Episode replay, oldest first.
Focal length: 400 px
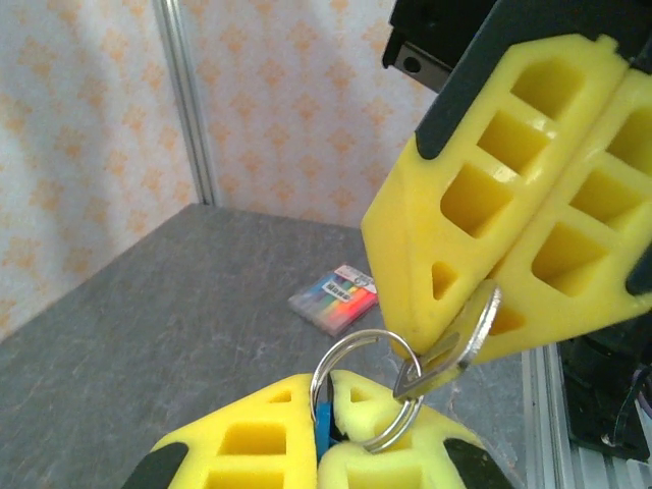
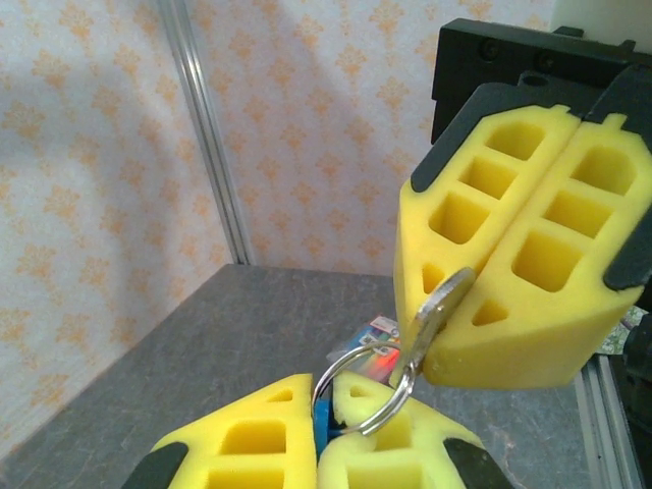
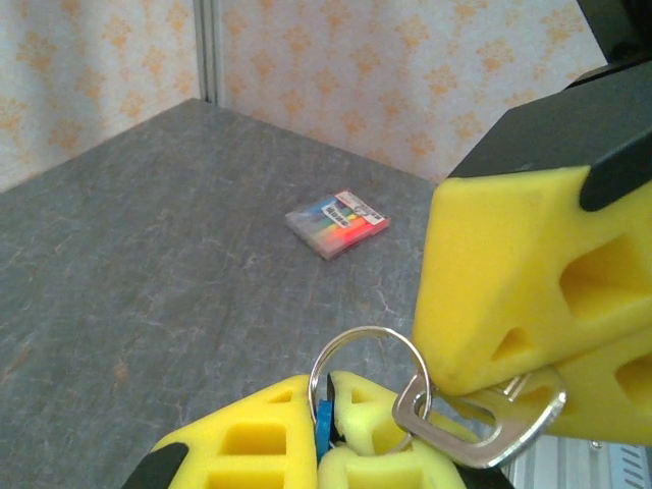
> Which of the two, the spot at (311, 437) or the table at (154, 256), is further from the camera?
The table at (154, 256)
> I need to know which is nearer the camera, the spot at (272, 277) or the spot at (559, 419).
The spot at (559, 419)
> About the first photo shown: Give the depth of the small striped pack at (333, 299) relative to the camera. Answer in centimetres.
Approx. 60.3 centimetres
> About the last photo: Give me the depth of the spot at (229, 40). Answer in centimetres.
Approx. 82.3 centimetres
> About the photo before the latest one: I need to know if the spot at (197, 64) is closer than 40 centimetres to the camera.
No
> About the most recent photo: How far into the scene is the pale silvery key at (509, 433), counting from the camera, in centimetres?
Approx. 5.7 centimetres
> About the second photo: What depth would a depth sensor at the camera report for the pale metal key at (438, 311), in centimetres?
Approx. 7.3 centimetres
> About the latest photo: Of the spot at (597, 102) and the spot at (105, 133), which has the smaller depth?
The spot at (597, 102)
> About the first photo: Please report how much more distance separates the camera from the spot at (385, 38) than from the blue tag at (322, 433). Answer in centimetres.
Approx. 59.9 centimetres
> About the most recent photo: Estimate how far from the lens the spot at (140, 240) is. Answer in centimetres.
Approx. 53.7 centimetres
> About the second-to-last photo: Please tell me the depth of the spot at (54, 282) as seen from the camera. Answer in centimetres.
Approx. 61.0 centimetres
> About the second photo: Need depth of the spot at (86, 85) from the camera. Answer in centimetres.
Approx. 63.7 centimetres
